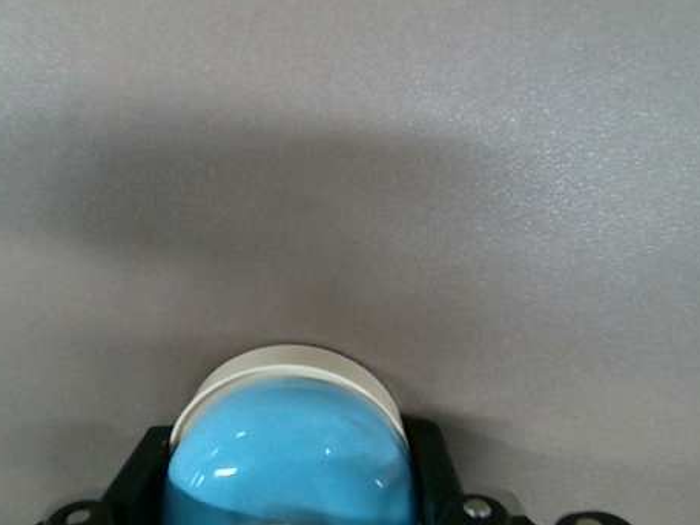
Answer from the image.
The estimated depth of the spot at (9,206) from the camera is 5.8in.
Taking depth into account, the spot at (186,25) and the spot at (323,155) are 1.8in apart.
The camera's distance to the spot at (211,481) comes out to 4.6in.
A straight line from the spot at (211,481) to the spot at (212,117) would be 3.2in long.
